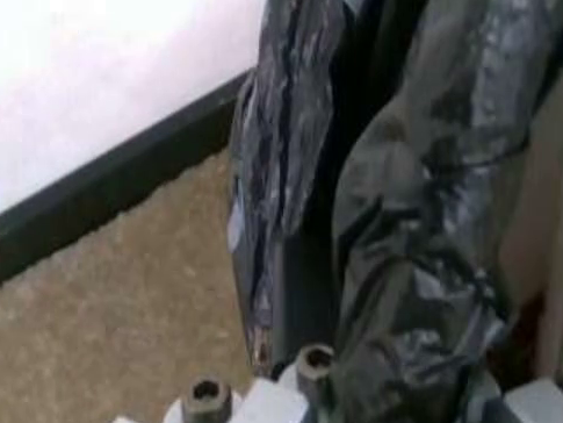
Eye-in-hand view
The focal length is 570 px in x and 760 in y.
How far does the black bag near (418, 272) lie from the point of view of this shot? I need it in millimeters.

79 mm

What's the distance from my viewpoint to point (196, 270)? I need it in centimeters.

41.4 cm

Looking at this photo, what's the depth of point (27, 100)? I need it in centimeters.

32.8 cm

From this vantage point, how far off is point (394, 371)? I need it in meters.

0.079 m

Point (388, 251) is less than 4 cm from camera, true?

No

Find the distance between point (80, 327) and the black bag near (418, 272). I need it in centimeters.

37.0 cm

